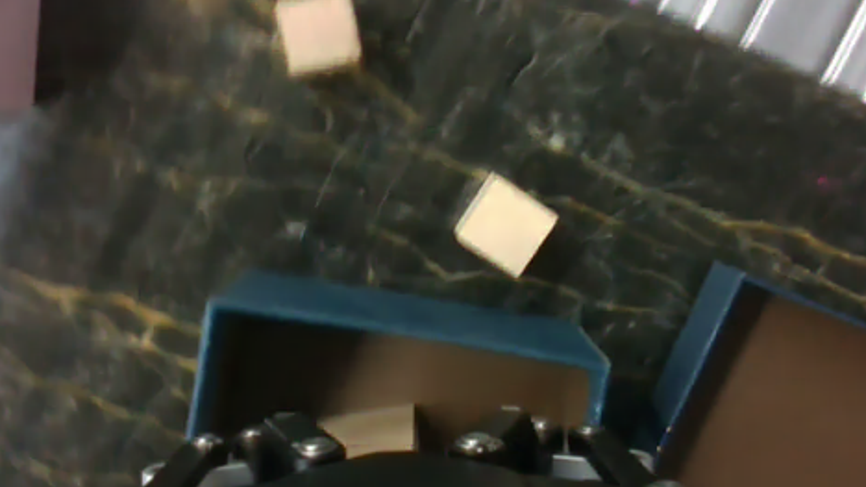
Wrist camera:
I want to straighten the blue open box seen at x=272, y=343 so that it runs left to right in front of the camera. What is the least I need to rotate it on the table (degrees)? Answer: ~4°
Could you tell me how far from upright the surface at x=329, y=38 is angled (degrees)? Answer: ~89°
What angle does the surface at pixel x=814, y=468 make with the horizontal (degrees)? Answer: ~1°
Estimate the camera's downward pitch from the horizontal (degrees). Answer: ~82°
